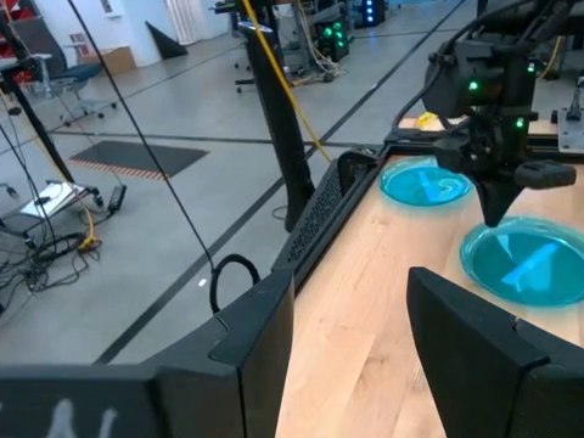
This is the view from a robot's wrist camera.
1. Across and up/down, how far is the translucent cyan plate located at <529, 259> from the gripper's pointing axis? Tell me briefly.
The gripper should go 9.8 inches right and 5.9 inches down.
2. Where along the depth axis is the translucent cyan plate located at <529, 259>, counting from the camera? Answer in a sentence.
The translucent cyan plate located at <529, 259> appears at a camera distance of 18.7 inches.
